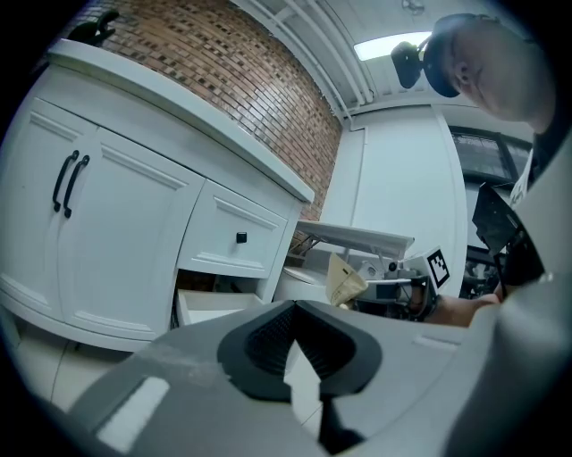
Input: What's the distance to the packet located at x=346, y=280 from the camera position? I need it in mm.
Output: It's roughly 160 millimeters from the lens.
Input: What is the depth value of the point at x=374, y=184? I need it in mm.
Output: Roughly 1109 millimeters from the viewpoint.
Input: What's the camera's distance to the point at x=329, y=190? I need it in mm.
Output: It's roughly 1404 millimeters from the lens.
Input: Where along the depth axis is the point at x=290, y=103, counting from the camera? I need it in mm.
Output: About 913 millimeters.
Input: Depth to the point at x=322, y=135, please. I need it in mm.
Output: The camera is 1235 millimeters from the point at x=322, y=135.
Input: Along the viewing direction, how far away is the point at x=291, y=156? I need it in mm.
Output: 1018 millimeters.
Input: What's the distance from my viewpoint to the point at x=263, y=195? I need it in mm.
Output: The camera is 398 millimeters from the point at x=263, y=195.
